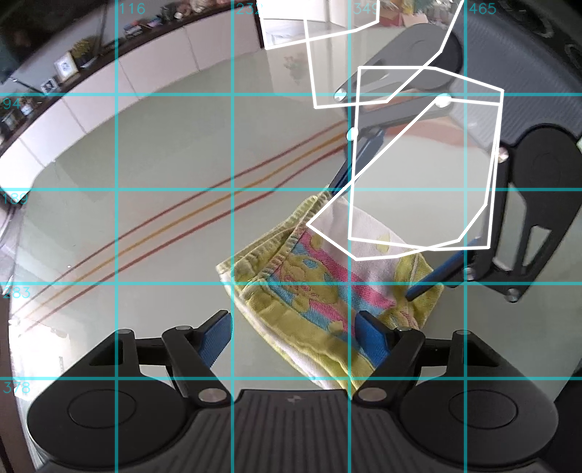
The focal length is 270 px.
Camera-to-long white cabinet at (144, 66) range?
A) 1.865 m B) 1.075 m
B)
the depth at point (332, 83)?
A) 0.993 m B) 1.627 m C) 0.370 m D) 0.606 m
C)
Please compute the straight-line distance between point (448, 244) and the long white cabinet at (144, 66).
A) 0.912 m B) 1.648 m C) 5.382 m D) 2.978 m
B)
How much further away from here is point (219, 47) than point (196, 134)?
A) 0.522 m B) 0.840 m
B)
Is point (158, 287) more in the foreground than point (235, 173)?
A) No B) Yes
B)
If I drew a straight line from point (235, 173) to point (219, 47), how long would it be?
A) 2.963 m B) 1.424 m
B)
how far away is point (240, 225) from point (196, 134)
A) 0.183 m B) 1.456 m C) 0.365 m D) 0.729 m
A)
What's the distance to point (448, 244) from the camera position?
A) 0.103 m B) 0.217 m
B)
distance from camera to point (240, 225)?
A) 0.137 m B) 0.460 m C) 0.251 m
C)
